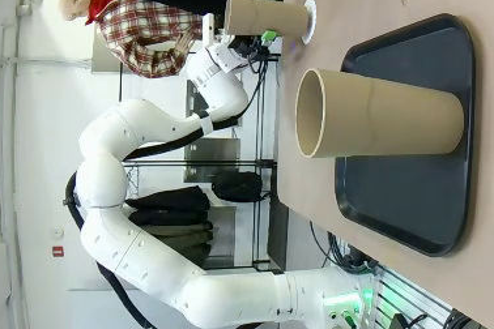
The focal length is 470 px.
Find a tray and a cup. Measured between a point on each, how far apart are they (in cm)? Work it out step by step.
Tray: pixel (409, 197), depth ≈ 56.4 cm
Cup: pixel (348, 112), depth ≈ 40.6 cm
Difference across the image ≈ 12.1 cm
Depth difference = 56.4 - 40.6 = 15.8 cm
Total distance = √(difference across the image² + depth difference²) = √(12.1² + 15.8²) = 19.9 cm
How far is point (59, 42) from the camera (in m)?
3.920
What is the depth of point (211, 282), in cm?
91.8
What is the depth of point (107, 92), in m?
4.084
